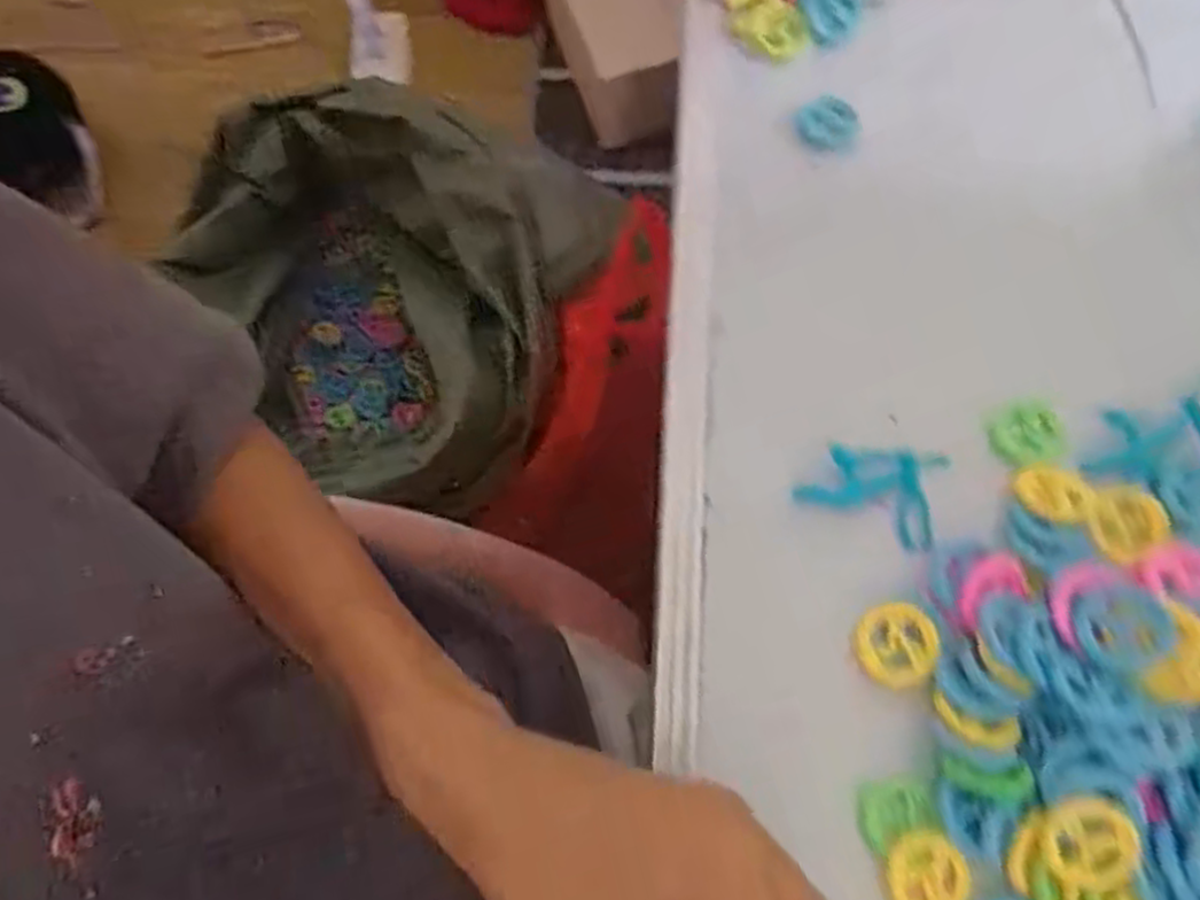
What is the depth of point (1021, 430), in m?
0.34
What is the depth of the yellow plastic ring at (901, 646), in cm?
31.6
